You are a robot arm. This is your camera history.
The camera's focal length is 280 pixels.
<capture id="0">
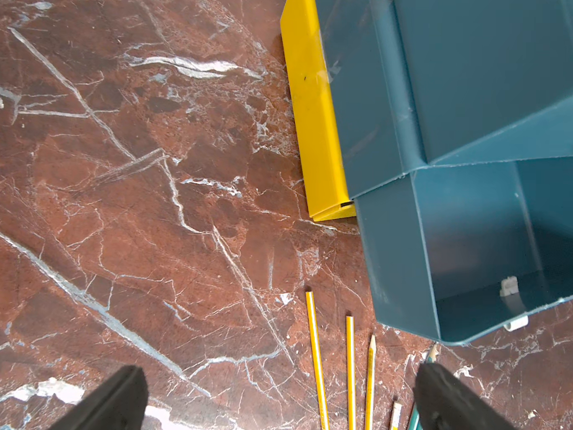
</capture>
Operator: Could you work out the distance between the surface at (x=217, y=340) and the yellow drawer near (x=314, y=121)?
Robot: 0.197 meters
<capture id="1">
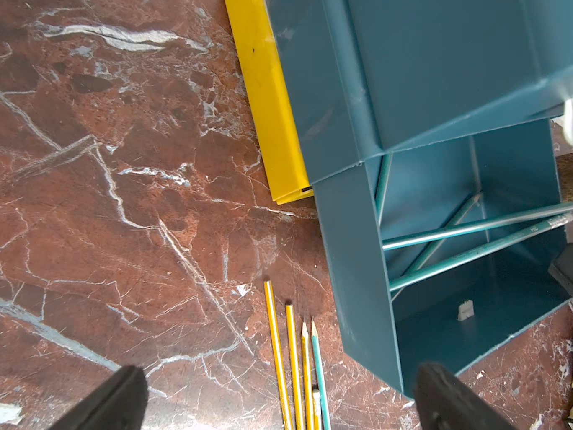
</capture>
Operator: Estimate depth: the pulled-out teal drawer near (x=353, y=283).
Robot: 0.181 meters
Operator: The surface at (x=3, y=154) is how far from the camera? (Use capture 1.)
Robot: 0.201 meters
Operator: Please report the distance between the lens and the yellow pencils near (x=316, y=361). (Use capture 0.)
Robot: 0.262 meters
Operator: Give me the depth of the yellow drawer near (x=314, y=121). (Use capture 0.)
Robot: 0.245 meters
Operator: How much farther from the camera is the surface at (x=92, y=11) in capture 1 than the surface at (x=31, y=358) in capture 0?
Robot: 0.033 meters
